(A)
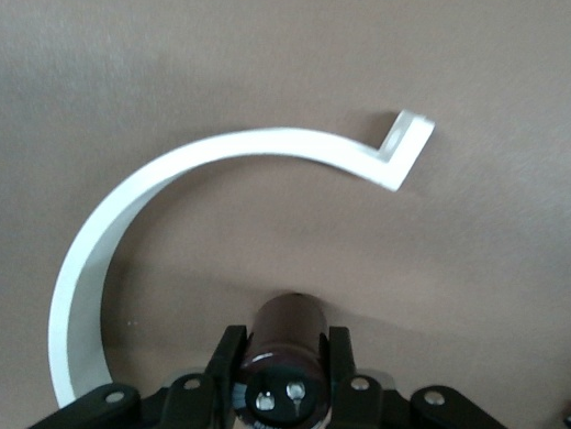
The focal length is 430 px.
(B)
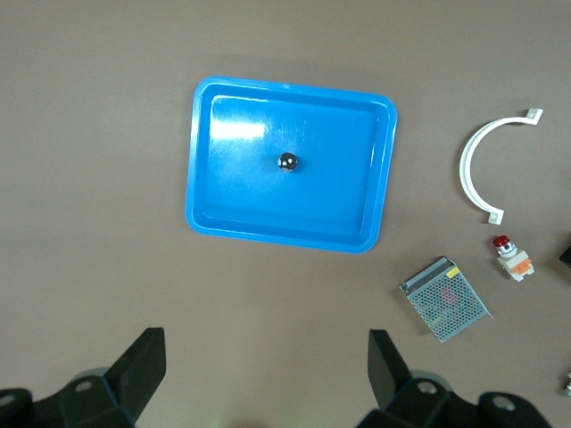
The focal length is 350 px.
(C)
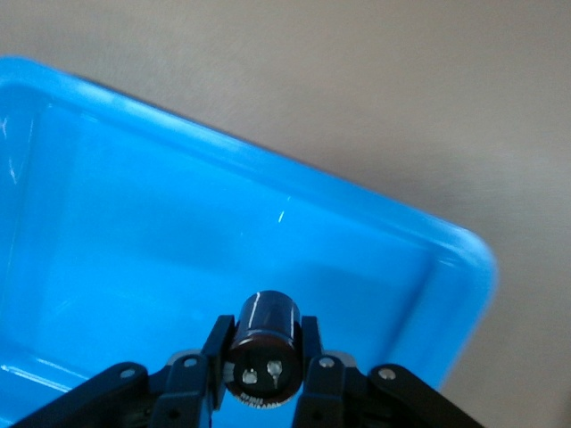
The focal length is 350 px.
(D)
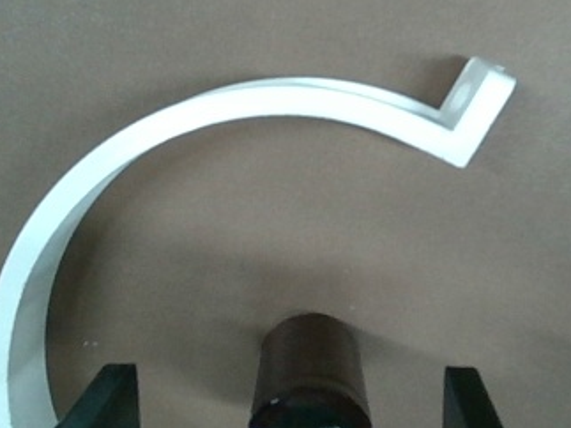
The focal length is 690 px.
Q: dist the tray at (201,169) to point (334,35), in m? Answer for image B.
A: The real-world distance between the tray at (201,169) and point (334,35) is approximately 0.315 metres.
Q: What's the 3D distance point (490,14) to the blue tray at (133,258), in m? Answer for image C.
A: The 3D distance between point (490,14) and the blue tray at (133,258) comes to 0.275 metres.
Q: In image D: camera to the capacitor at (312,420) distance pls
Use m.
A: The distance between the camera and the capacitor at (312,420) comes out to 0.156 metres.
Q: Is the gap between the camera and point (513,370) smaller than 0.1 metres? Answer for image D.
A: no
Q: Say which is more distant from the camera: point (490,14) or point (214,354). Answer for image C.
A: Comparing point (214,354) and point (490,14), the more distant object is point (490,14).
